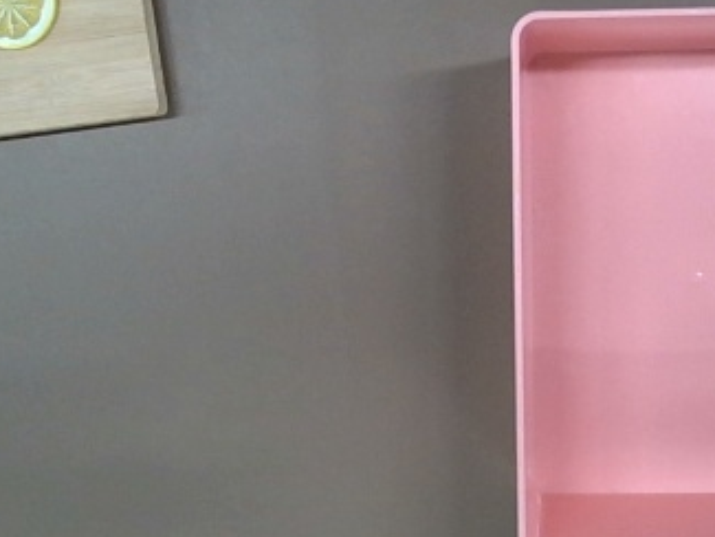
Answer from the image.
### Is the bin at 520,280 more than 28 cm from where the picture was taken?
Yes

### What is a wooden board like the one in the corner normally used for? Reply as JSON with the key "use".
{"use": "cutting or serving food"}

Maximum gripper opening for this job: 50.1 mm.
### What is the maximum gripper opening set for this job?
50.1 mm

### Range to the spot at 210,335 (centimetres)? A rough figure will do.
Maybe 60 cm.

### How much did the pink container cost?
The photo can't tell us what the pink container cost.

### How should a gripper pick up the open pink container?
Grip its rim gently, keeping it level

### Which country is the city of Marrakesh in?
Marrakesh is in Morocco.

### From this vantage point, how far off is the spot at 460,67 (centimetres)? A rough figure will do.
Maybe 55 cm.

